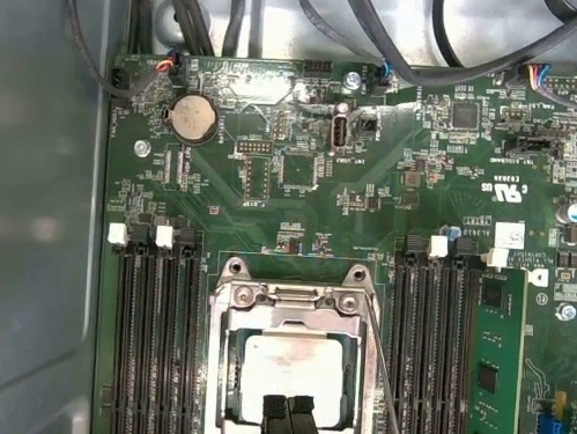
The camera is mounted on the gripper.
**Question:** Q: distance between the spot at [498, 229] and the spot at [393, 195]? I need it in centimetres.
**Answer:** 4.9 centimetres

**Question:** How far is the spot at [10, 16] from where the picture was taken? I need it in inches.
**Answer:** 5.3 inches

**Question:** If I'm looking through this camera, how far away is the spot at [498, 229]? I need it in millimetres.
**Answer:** 210 millimetres

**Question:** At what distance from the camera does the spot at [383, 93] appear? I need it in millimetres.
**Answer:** 213 millimetres

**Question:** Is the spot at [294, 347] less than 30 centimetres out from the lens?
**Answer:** yes

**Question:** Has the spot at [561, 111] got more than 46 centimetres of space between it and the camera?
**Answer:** no

